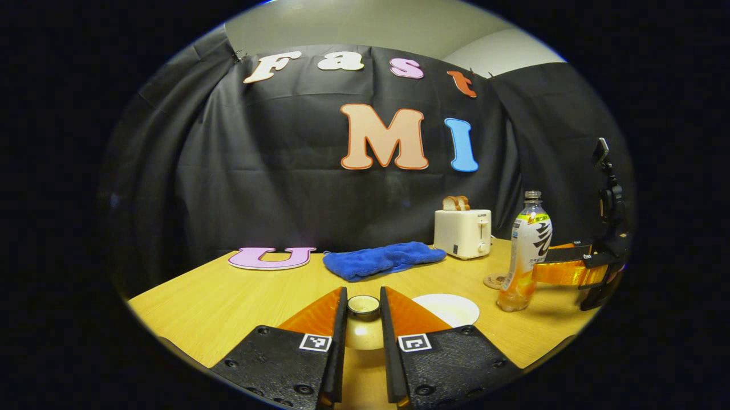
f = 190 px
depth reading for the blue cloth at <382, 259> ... 443 mm
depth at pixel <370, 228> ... 743 mm
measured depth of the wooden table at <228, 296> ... 238 mm
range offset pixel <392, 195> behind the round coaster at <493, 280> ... 411 mm
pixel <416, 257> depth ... 489 mm
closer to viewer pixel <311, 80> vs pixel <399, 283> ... Pixel <399, 283>
